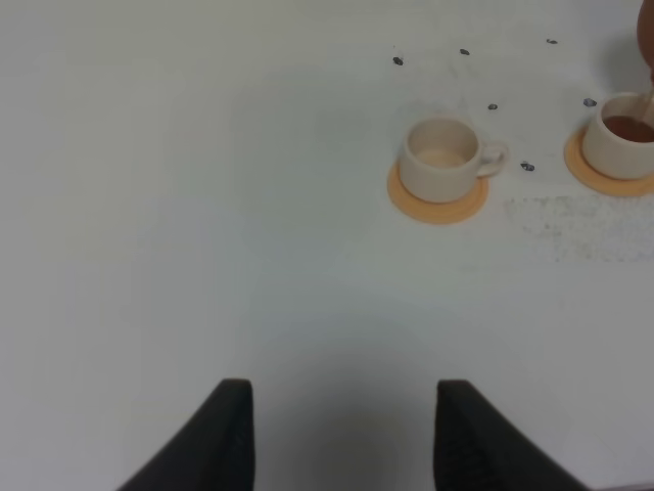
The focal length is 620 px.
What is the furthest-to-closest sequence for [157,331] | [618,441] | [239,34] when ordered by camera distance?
1. [239,34]
2. [157,331]
3. [618,441]

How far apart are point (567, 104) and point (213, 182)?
1.037ft

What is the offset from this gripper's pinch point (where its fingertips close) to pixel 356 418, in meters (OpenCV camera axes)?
(0.012, 0.078, 0.273)

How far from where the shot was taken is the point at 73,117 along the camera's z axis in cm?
56.6

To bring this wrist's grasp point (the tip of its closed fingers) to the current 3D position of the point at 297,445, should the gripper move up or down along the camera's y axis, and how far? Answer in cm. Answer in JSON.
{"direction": "down", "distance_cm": 9.2}

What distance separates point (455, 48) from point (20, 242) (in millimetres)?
423

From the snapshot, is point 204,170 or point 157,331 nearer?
point 157,331

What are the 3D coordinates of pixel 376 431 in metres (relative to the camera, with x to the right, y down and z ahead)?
(0.028, 0.114, 0.392)

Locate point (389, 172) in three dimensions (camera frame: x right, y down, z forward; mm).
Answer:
(47, -64, 513)

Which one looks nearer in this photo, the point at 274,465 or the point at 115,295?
the point at 274,465

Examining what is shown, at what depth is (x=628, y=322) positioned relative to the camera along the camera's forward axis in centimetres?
42.7

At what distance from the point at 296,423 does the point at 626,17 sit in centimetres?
51.4

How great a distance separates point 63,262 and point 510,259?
0.336m

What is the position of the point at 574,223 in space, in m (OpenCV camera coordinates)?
(0.185, -0.020, 0.477)

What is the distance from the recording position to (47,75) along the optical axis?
59.9cm

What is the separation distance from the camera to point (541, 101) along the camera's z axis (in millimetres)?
554

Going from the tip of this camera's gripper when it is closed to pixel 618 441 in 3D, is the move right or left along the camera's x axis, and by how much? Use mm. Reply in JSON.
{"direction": "right", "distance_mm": 169}

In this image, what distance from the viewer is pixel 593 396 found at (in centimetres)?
39.6

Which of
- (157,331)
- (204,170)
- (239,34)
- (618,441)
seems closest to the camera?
(618,441)

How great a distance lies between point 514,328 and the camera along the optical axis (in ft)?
1.404

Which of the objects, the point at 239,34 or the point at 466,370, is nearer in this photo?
the point at 466,370

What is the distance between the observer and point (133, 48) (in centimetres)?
61.9

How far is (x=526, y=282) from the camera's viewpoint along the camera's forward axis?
449mm

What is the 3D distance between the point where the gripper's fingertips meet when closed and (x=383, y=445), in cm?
28.0

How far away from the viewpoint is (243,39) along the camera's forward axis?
0.621 m

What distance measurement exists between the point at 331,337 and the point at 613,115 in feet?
0.935

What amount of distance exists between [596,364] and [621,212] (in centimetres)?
13.6
